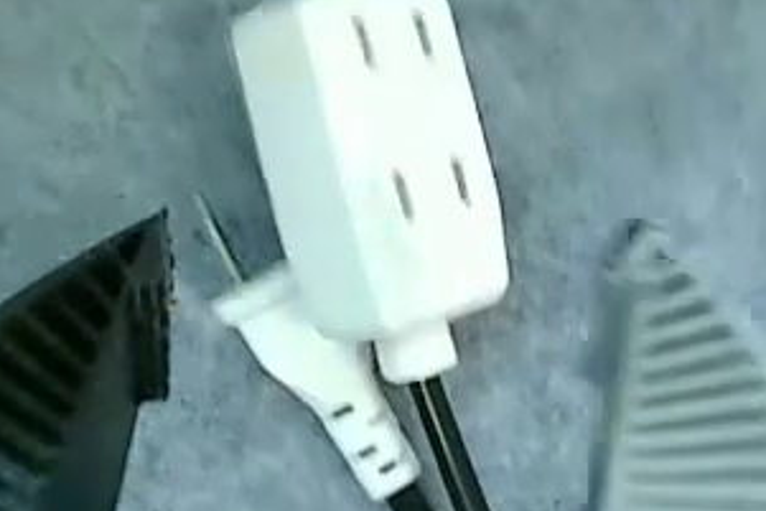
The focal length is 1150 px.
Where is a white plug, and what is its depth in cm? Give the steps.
Location: (370, 146)
Opposite edges: (274, 205), (486, 149)
Apparent size = √((486 − 274)² + (205 − 149)²) = 219 px
Physical size ≈ 3.0 cm
Depth = focal length × physical size ÷ apparent size = 1150 × 3.0 ÷ 219 = 15.8 cm
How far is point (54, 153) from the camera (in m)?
0.186
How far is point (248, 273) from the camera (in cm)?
18.0
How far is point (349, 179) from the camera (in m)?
0.150
